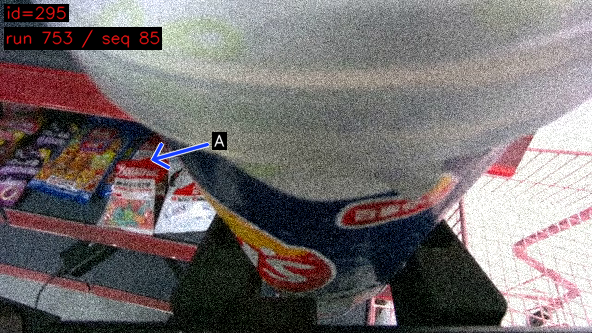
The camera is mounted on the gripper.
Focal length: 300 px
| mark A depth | 0.730 metres |
